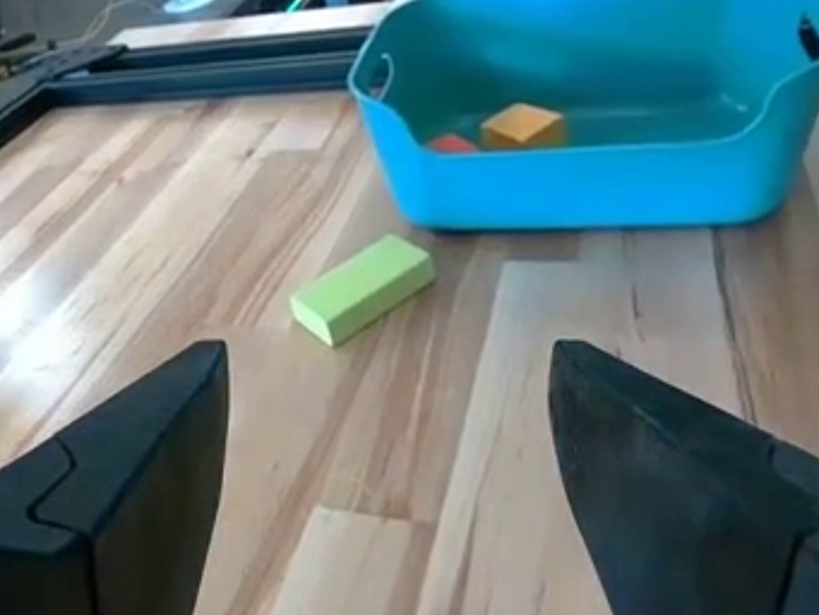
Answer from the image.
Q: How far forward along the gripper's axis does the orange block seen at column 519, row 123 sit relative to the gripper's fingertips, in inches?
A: About 11.9 inches
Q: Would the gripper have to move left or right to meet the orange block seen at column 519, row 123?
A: Right
